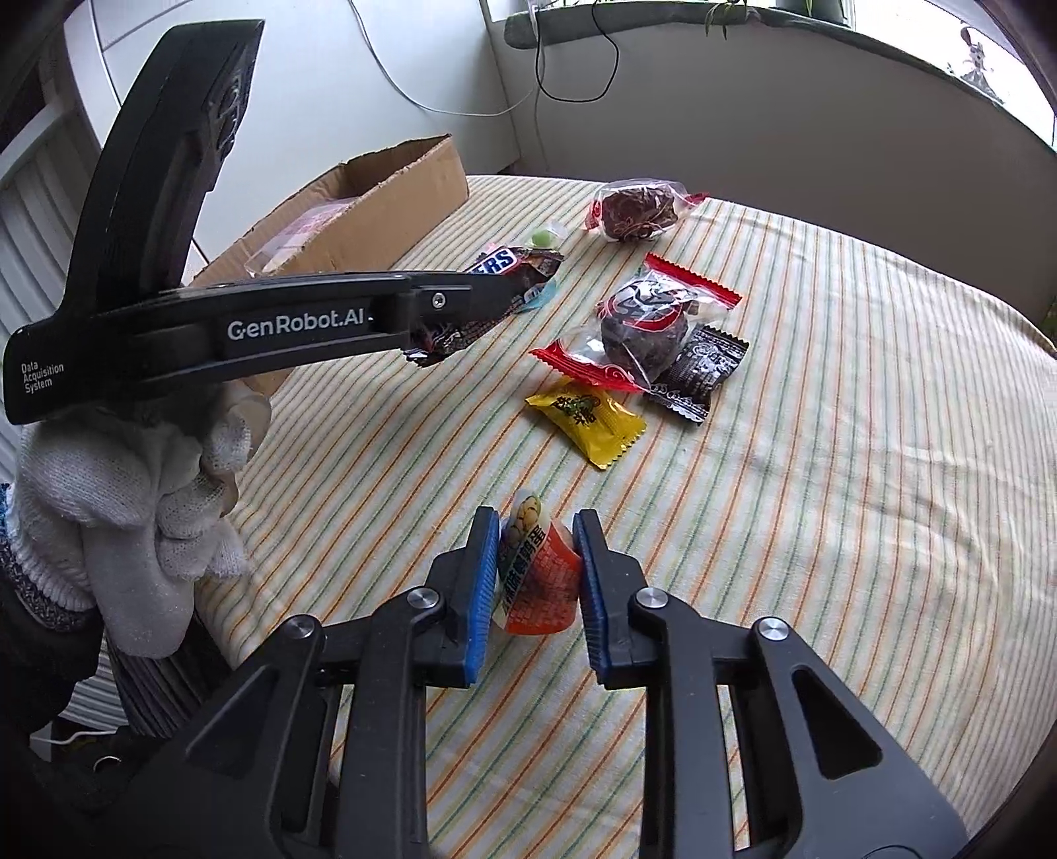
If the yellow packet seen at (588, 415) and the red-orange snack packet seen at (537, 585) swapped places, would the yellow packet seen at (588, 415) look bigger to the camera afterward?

Yes

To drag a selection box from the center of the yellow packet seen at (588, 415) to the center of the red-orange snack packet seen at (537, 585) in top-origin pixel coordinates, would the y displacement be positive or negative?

Positive

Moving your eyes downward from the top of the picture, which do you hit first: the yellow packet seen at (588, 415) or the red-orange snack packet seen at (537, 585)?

The yellow packet

